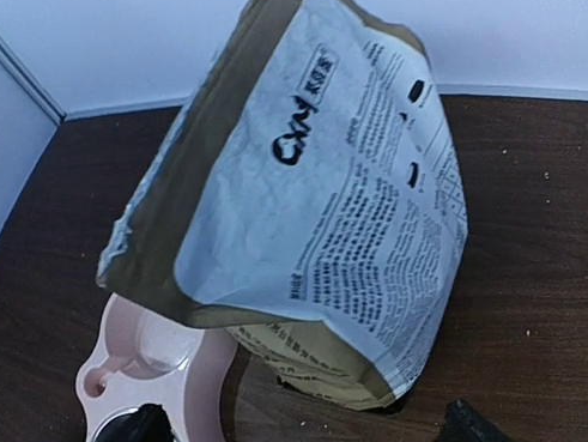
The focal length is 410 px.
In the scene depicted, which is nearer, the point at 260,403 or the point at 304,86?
the point at 304,86

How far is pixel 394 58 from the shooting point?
26.4cm

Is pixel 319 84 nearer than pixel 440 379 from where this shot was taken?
Yes

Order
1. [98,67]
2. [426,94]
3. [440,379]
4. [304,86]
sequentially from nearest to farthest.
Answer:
[304,86], [426,94], [440,379], [98,67]

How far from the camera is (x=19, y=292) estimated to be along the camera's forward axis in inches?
21.49

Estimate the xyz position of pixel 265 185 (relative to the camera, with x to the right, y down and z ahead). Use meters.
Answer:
(-0.013, -0.016, 0.182)

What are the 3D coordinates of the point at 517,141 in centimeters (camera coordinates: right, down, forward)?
(27.3, -9.5, 43.7)

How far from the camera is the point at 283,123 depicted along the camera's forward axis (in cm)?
19.1

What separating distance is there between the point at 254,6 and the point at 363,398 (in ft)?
0.89

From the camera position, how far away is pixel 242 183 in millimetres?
176

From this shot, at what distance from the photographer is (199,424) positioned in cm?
34.4

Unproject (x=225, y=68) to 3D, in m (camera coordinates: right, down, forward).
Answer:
(-0.031, -0.069, 0.174)

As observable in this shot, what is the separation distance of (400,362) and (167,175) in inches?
6.63

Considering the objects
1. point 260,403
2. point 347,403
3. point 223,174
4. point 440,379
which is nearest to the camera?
point 223,174

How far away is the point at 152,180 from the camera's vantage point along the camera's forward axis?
0.14 m

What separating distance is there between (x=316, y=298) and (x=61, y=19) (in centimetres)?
68.3

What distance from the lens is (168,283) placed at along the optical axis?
148 mm

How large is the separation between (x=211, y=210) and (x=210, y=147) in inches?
1.03

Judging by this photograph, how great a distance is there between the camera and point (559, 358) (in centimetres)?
31.0

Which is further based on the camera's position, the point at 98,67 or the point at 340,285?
the point at 98,67

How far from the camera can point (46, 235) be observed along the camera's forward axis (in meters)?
0.59

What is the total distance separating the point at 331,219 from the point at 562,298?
292 millimetres
